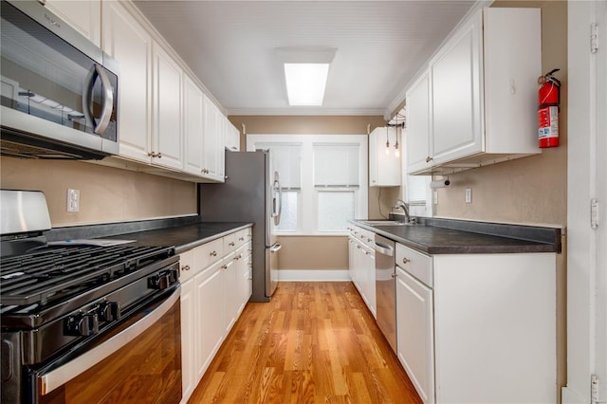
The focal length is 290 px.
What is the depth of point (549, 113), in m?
1.44
